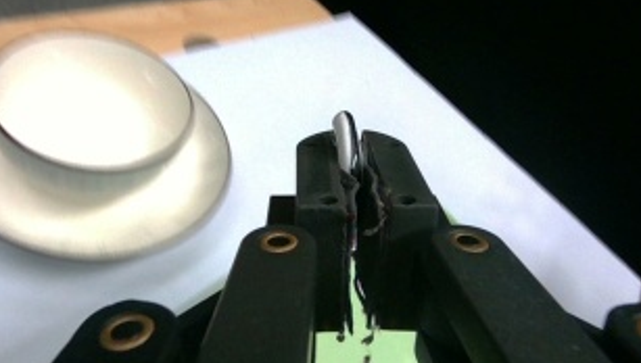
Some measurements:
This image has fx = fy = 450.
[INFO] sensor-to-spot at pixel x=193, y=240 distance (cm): 32
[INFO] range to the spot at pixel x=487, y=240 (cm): 7
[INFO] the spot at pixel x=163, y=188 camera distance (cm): 32
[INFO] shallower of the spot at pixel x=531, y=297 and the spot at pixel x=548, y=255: spot at pixel x=531, y=297
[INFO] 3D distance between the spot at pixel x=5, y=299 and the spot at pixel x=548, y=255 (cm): 48
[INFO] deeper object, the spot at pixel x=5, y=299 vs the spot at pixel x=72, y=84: spot at pixel x=72, y=84
